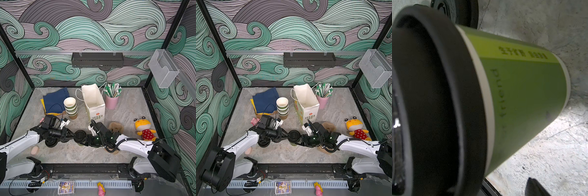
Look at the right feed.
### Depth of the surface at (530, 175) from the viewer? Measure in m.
0.175

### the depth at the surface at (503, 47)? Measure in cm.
8.2

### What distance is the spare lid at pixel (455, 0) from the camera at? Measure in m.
0.177

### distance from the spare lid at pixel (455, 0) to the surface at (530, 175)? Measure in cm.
19.1

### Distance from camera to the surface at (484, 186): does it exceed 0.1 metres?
yes

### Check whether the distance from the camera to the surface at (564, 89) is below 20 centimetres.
yes

